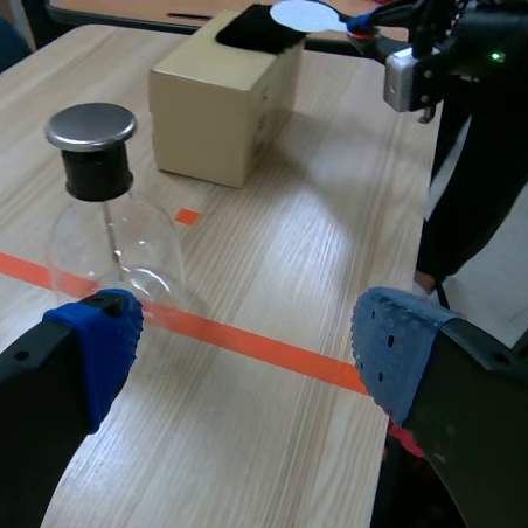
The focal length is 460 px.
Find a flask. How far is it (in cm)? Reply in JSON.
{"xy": [113, 240], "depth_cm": 28.9}
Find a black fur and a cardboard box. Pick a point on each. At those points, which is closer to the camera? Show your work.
Black fur: pixel (259, 26), depth: about 43.7 cm
Cardboard box: pixel (224, 99), depth: about 39.4 cm
Comparison: 39.4 < 43.7
Answer: cardboard box
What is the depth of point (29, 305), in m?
0.363
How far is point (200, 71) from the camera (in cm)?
40.2
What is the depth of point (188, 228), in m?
0.422
